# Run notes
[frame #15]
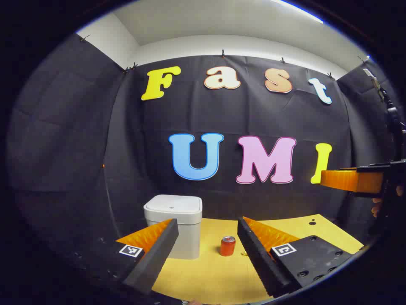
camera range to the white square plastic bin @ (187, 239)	416 millimetres.
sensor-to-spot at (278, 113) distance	688 millimetres.
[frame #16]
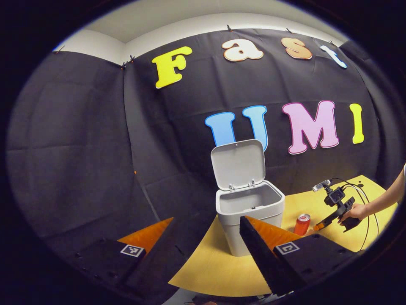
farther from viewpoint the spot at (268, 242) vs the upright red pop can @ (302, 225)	The upright red pop can @ (302, 225).
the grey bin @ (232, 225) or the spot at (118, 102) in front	The grey bin @ (232, 225).
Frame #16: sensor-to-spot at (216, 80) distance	630 millimetres.
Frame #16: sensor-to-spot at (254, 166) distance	494 millimetres.
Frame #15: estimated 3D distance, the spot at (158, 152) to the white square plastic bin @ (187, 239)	631 millimetres.
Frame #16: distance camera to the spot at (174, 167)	859 millimetres.
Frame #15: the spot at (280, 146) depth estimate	694 millimetres.
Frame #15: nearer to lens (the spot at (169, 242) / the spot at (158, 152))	The spot at (169, 242).
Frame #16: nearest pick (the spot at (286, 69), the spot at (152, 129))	The spot at (286, 69).
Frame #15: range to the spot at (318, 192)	646 millimetres.
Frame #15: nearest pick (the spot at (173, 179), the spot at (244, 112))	The spot at (244, 112).
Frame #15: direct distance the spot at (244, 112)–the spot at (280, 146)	306 millimetres.
